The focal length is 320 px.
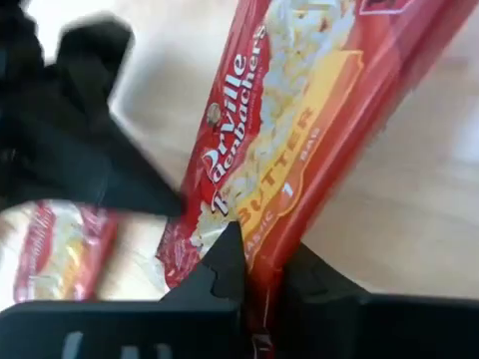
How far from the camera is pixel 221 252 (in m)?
0.080

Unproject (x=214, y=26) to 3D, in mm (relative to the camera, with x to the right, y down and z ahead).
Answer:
(-13, -76, 160)

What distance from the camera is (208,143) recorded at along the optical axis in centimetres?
13.3

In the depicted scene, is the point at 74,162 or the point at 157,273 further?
the point at 157,273

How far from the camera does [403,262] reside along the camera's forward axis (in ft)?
0.327

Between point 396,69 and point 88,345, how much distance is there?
6.9 cm

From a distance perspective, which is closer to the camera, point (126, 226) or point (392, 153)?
point (392, 153)

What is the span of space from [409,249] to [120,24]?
176 mm

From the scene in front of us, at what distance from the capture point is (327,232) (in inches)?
4.54

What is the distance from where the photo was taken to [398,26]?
0.065 meters

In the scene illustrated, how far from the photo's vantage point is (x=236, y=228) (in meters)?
0.098

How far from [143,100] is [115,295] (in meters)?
0.121

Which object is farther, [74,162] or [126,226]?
[126,226]

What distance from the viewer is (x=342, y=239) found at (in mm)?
112

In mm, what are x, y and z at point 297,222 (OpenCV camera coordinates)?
(14, 10, 79)

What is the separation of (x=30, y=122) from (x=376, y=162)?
0.397 feet

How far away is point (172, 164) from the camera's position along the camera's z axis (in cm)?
16.8
